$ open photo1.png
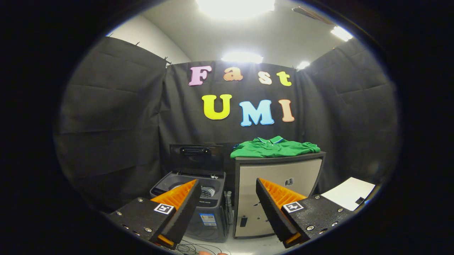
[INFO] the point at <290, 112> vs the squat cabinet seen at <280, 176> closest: the squat cabinet seen at <280, 176>
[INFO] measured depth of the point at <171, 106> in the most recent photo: 1039 mm
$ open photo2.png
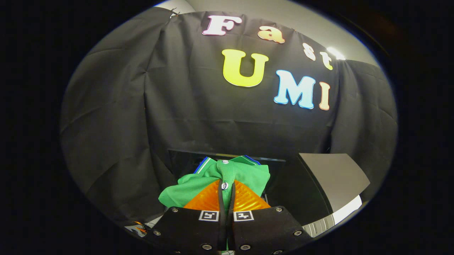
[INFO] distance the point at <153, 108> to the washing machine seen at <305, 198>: 854 mm
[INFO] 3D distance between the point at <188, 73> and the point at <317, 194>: 868 mm
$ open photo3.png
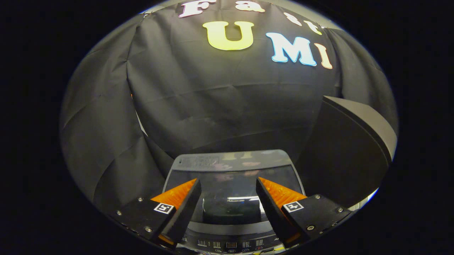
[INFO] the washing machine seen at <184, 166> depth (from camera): 336 mm
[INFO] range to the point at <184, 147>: 731 mm
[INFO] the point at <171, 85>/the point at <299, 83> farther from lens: the point at <299, 83>
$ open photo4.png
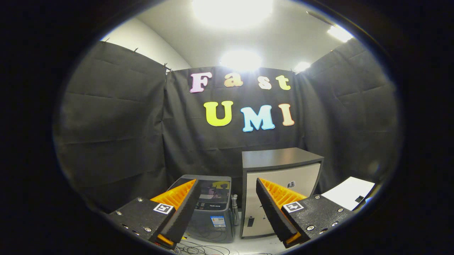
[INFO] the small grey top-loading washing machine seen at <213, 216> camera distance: 439 mm
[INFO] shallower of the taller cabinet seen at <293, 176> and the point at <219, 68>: the taller cabinet seen at <293, 176>
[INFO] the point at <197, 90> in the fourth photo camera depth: 1213 mm
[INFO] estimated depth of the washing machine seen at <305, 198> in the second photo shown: 246 mm
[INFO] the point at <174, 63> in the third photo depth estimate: 473 mm
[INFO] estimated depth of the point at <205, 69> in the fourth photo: 1241 mm
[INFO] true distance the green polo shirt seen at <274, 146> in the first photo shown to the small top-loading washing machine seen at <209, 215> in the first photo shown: 490 mm
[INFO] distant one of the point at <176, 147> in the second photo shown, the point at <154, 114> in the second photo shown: the point at <176, 147> in the second photo shown
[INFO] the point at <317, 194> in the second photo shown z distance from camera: 204 mm
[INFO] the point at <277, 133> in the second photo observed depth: 809 mm
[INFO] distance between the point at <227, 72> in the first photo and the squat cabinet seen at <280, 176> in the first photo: 1314 mm
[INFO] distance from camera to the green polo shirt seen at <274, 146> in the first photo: 520 mm
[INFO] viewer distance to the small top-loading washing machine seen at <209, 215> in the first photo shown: 389 mm
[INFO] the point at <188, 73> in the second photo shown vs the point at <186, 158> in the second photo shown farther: the point at <188, 73> in the second photo shown
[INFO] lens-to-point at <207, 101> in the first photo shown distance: 1176 mm
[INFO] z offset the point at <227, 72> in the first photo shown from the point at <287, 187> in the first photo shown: 812 mm
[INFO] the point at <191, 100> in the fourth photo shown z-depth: 1181 mm
